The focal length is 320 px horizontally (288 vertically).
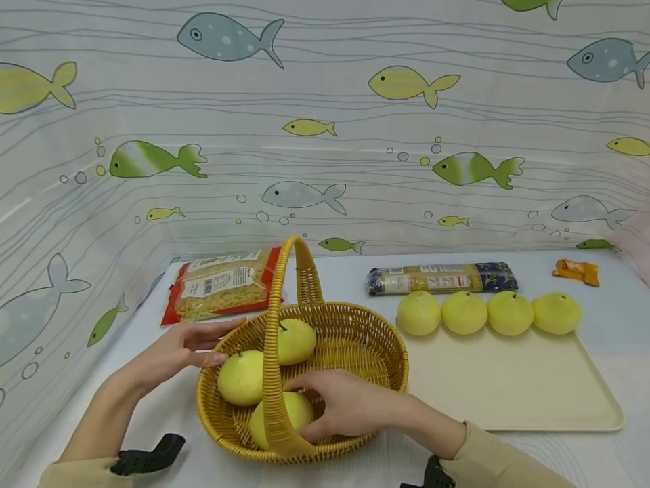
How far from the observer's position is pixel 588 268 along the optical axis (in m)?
0.59

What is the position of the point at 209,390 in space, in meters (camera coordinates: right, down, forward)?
(-0.147, 0.212, 0.440)

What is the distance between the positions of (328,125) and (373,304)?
14.74 inches

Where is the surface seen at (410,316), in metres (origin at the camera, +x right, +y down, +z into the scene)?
(0.138, 0.129, 0.494)

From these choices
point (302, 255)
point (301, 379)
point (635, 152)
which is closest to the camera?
point (301, 379)

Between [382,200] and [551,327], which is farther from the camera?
[382,200]

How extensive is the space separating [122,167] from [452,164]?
0.57 metres

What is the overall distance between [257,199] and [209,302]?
9.24 inches

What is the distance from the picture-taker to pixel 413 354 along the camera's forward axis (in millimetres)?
494

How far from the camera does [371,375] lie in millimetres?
475

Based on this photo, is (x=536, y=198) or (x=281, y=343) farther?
(x=536, y=198)

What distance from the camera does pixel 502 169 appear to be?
1.855 ft

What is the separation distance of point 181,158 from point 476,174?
21.50 inches

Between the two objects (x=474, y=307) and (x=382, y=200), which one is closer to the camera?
(x=474, y=307)

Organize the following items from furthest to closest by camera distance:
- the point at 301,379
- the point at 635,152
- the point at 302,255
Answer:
1. the point at 635,152
2. the point at 302,255
3. the point at 301,379

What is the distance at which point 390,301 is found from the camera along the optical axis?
60.3cm

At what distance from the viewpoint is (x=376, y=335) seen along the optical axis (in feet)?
1.62

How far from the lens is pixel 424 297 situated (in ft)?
1.59

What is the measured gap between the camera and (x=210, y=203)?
2.209 feet

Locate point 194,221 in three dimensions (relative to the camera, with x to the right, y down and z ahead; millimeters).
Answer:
(-267, -51, 707)

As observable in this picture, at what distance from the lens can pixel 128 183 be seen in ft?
1.96

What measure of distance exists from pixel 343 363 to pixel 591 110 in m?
0.63

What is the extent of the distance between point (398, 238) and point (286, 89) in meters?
0.38
